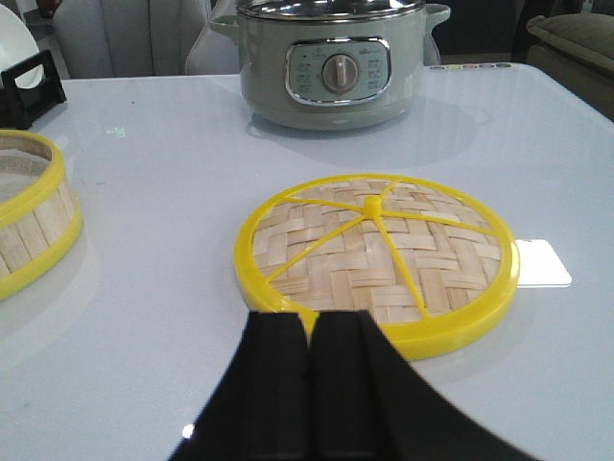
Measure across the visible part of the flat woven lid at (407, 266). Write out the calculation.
True size ≈ 21.6 cm
Opposite edges: (246, 222), (513, 296)
Size in pixels = √((513 - 246)² + (296 - 222)²) = 277 px
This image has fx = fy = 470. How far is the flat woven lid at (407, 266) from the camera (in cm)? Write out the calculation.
Distance from the camera = focal length · true size / size in pixels = 470 · 21.6 / 277 = 36.6 cm
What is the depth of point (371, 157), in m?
0.555
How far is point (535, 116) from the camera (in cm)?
63.9
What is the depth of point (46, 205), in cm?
39.0
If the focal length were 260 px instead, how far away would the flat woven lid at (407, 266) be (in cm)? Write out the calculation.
Distance from the camera = focal length · true size / size in pixels = 260 · 21.6 / 277 = 20.3 cm
